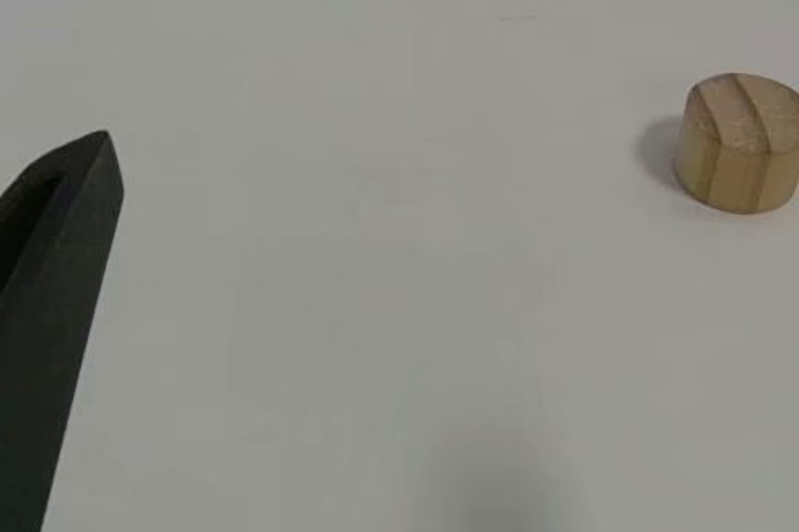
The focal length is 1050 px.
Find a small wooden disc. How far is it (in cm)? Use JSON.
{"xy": [749, 121], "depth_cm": 25.8}
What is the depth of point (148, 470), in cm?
20.6
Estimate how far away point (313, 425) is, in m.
0.214
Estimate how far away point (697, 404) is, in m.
0.221
